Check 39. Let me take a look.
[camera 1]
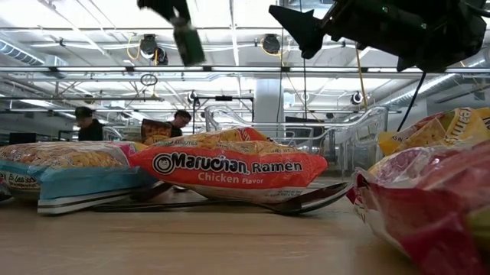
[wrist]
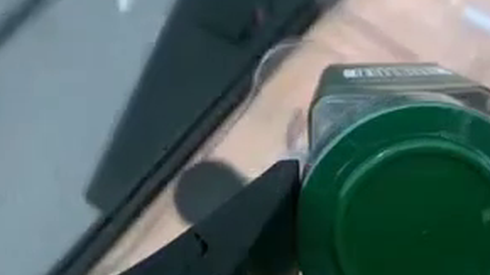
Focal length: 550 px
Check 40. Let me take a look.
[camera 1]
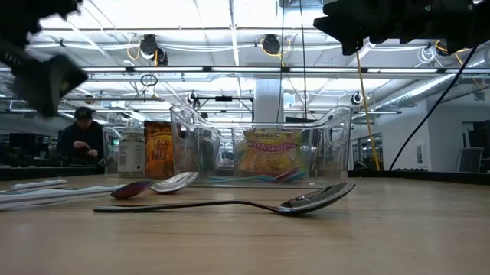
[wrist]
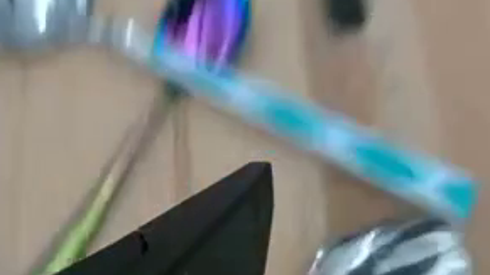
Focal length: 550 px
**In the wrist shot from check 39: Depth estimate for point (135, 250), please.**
Roughly 478 mm.

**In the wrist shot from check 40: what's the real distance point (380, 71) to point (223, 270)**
Roughly 145 mm.

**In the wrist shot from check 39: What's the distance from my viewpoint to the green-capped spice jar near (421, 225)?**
Roughly 83 mm.

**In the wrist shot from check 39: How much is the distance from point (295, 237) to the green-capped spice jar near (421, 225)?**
Roughly 21 mm.

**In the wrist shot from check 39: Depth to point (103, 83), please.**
Roughly 1501 mm.

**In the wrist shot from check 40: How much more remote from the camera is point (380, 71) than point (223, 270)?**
Roughly 126 mm.

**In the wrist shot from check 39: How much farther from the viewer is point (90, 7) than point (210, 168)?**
Roughly 1229 mm.

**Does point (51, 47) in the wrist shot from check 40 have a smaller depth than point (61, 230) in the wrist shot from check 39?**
Yes.

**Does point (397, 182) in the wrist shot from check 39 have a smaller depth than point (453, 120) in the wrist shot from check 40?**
Yes.

